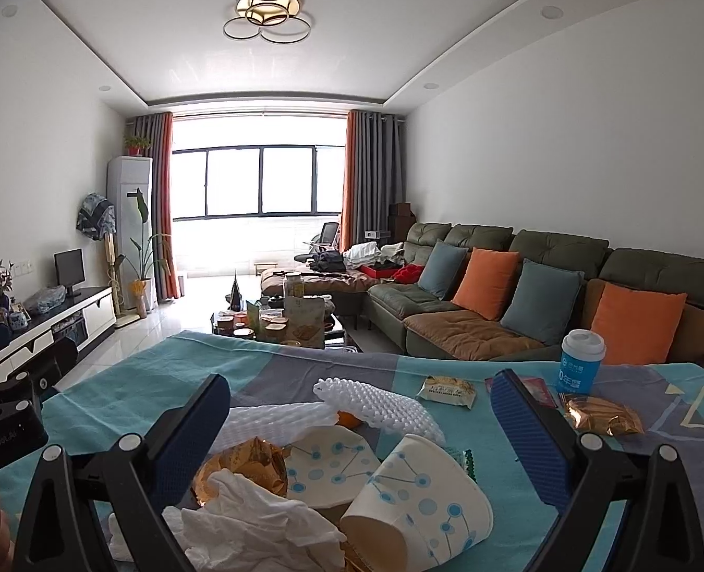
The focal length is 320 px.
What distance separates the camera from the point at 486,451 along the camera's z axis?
9.65 inches

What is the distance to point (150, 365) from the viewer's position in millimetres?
376

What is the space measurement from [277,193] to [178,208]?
1.68 m

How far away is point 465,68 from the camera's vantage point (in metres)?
2.27

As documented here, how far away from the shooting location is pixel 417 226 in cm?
319.3

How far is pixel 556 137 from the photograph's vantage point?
1581mm

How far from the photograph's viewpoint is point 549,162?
5.503 feet

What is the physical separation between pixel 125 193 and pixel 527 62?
12.780ft

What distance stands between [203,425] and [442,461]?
0.513ft

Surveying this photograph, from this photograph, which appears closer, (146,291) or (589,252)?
(589,252)

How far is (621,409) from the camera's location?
0.24 m

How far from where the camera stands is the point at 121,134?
286.3cm

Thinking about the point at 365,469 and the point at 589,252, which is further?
the point at 589,252

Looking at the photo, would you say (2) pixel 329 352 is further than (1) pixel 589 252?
No

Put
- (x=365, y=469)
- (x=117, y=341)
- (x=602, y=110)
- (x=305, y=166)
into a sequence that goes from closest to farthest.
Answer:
(x=365, y=469) < (x=602, y=110) < (x=117, y=341) < (x=305, y=166)

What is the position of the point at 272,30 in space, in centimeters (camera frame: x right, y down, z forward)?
(-60.3, -189.5, 176.3)

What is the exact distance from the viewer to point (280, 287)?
232.7cm

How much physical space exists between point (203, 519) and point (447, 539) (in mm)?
134

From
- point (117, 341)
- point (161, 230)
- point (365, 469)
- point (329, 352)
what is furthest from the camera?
point (161, 230)

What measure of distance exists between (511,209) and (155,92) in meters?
3.66

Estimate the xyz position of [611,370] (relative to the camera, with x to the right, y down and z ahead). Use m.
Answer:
(0.381, 0.125, 0.344)

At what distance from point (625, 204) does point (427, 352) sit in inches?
52.56

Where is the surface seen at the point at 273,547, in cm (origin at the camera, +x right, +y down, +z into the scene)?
(-3.9, 12.7, 11.3)
